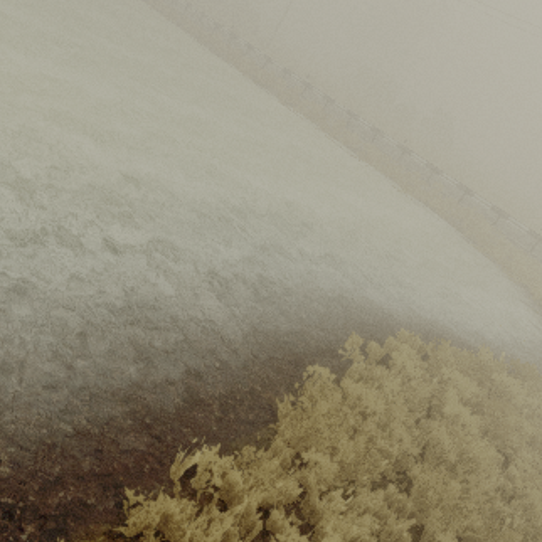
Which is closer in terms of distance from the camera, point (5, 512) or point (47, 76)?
point (5, 512)

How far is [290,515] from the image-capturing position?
19.2 ft

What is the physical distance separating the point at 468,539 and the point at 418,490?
103 centimetres

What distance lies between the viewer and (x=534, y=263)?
2250 centimetres

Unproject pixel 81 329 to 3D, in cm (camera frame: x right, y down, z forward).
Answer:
(-233, 68, 657)

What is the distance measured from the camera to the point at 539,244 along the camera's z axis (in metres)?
27.6

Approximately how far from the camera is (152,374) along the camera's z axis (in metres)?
6.54

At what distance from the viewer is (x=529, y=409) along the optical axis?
433 inches

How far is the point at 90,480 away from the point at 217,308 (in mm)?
3863

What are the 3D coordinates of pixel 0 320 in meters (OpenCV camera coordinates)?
(-3.07, 0.54, 6.02)

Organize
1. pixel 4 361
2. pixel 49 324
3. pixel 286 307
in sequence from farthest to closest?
1. pixel 286 307
2. pixel 49 324
3. pixel 4 361

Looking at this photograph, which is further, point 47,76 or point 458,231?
point 458,231

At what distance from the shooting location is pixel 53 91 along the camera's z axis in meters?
13.6

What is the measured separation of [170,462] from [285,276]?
18.5 ft

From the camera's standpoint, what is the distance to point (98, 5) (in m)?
28.2

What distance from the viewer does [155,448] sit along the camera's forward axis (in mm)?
5656

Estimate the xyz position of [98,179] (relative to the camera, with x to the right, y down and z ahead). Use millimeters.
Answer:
(-3458, -1864, 10446)

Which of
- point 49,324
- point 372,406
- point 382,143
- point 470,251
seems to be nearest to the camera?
point 49,324

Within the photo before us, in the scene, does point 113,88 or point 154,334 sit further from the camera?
point 113,88

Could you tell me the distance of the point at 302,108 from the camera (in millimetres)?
29407

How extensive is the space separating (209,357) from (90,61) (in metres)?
14.7

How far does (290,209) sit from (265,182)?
159 centimetres
